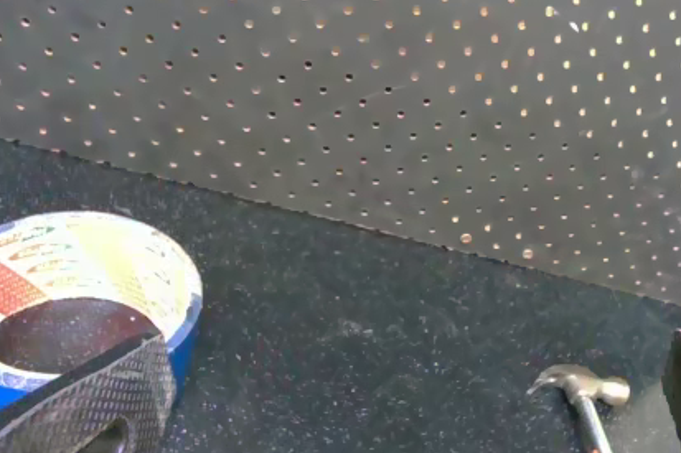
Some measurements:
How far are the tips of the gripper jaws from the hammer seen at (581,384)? approx. 24.7cm
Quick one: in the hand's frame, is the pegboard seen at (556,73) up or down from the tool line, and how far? down by 3.1cm
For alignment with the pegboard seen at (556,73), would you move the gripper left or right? right
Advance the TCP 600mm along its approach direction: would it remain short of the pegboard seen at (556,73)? nope
